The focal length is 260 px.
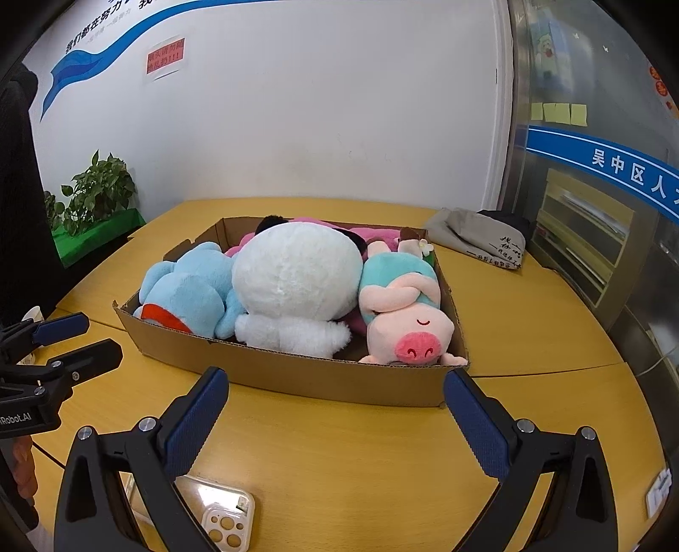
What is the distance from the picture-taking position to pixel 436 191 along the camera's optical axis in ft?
2.959

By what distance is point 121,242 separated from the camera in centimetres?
96.7

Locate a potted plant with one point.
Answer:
(97, 191)

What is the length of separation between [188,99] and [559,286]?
1.471 m

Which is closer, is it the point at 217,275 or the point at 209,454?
the point at 209,454

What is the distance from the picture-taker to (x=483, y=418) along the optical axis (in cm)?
7.1

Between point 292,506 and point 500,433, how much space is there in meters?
0.218

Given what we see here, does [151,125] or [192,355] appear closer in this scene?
[192,355]

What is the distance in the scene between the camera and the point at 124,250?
60.8 centimetres

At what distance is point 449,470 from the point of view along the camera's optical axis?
0.210 meters

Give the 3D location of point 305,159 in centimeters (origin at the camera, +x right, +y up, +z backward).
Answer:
(-11.4, 50.3, -88.3)

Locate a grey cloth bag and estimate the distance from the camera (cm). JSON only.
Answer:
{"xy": [483, 237], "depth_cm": 62.2}

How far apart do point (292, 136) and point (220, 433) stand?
948mm

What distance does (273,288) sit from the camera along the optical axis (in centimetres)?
26.9

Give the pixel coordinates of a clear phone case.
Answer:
(212, 509)

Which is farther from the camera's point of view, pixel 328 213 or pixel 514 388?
pixel 328 213

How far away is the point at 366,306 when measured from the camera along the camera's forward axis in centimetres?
28.8

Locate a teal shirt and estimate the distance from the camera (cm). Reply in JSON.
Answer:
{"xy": [400, 267], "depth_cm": 29.6}

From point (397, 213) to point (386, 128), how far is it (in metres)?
0.322

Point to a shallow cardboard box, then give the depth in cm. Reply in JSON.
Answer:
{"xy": [339, 378], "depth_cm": 25.3}

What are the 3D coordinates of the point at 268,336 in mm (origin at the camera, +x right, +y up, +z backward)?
(-75, -47, -282)

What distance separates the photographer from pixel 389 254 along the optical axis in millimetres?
317
